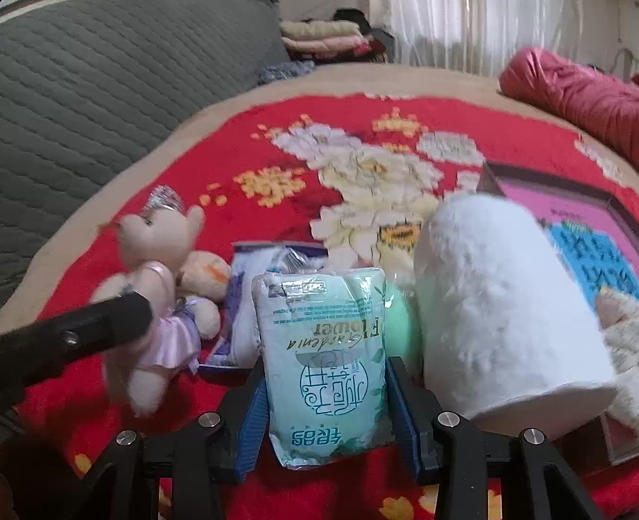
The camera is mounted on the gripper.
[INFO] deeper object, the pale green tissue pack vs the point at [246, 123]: the point at [246, 123]
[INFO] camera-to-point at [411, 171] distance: 13.0 in
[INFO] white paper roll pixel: [508, 314]
